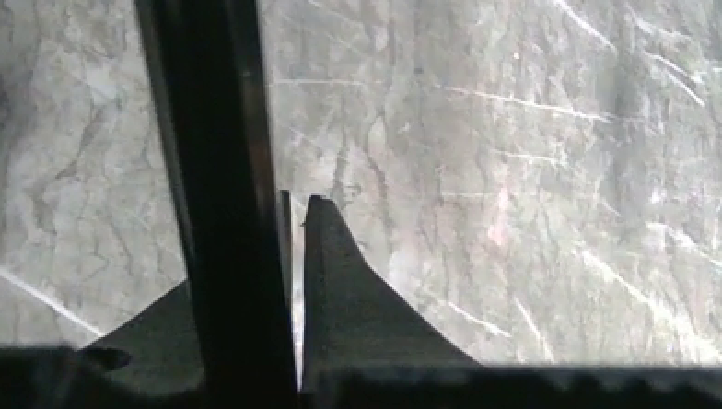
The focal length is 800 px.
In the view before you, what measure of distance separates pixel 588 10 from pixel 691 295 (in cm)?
13.7

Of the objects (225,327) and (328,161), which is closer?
(225,327)

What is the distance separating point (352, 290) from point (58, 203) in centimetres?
18.9

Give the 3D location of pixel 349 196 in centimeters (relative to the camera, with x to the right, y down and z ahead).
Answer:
(-0.5, -0.4, 30.2)

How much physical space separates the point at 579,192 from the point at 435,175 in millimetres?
71

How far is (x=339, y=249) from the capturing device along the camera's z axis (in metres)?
0.11

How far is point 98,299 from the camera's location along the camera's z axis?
262 mm

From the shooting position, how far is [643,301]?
1.170 ft

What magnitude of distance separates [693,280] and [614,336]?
0.173ft

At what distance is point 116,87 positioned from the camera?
10.57 inches

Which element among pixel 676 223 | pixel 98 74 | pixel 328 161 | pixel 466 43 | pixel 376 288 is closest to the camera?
pixel 376 288

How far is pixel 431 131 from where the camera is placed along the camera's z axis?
1.044 feet

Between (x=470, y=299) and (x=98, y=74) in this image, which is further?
(x=470, y=299)

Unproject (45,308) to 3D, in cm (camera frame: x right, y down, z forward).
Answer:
(-10.1, 3.3, 25.5)

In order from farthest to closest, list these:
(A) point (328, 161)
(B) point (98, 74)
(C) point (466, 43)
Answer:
(C) point (466, 43) → (A) point (328, 161) → (B) point (98, 74)

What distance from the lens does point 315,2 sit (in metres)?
0.30

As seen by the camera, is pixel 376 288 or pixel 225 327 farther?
pixel 376 288

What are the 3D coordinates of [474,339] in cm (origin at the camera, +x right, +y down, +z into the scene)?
(4.4, 5.2, 32.0)

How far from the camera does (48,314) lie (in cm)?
25.6

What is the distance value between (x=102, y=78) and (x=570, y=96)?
19.8 centimetres

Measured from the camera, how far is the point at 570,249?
34.2 cm

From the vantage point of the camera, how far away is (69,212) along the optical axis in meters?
0.26

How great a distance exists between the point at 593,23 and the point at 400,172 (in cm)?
12.3
